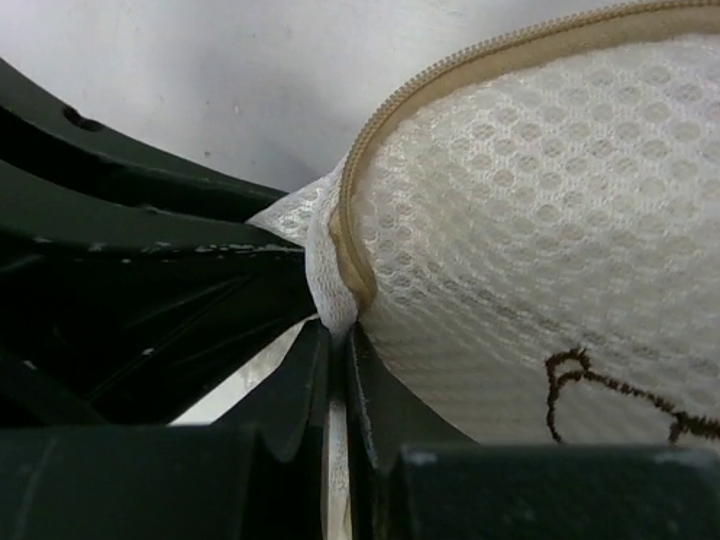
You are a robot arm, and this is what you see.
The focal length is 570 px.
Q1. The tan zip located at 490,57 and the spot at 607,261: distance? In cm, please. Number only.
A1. 4.3

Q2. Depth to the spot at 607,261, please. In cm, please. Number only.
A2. 10.1

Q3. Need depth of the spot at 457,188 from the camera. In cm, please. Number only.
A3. 11.3

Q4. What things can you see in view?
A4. White mesh item with zip and brown stitching, dark gripper jaws, pale surface

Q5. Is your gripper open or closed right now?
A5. Closed, pinching some fabric

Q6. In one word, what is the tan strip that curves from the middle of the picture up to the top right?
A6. Zipper

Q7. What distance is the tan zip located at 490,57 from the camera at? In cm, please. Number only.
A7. 10.6

